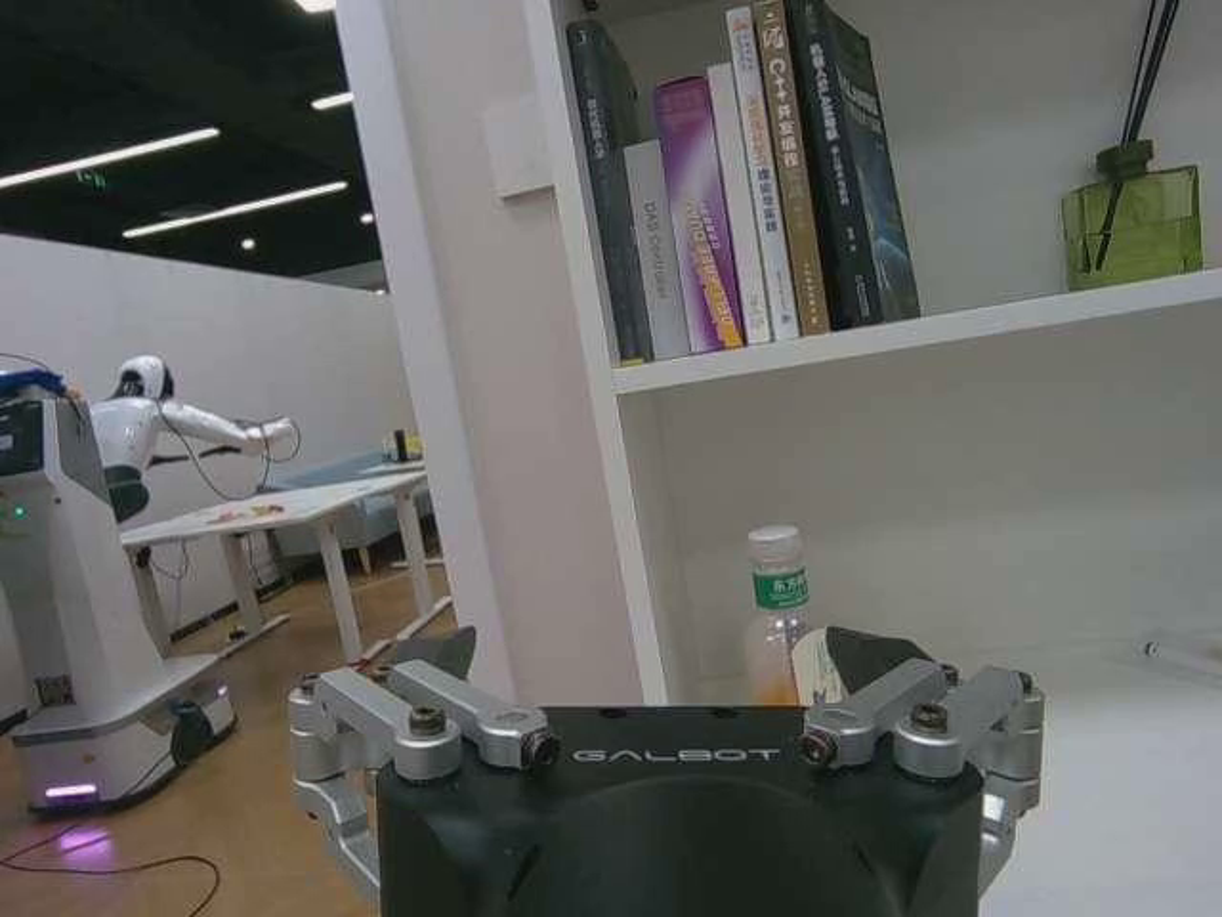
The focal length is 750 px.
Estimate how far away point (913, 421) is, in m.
0.742
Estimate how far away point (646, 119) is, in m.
0.729
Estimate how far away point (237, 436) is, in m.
2.782
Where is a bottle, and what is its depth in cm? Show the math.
Pixel: (778, 621)
Edges: (753, 615), (806, 615)
Size in pixels = 806 - 753 = 53 px
Real size: about 4.1 cm
Distance = focal length * real size / size in pixels = 750 * 4.1 / 53 = 58.0 cm
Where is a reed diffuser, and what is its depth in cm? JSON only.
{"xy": [1135, 220], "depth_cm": 65.1}
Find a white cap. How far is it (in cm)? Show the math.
Pixel: (774, 543)
Edges: (749, 544), (800, 544)
Size in pixels = 800 - 749 = 51 px
Real size: about 4.0 cm
Distance = focal length * real size / size in pixels = 750 * 4.0 / 51 = 58.8 cm
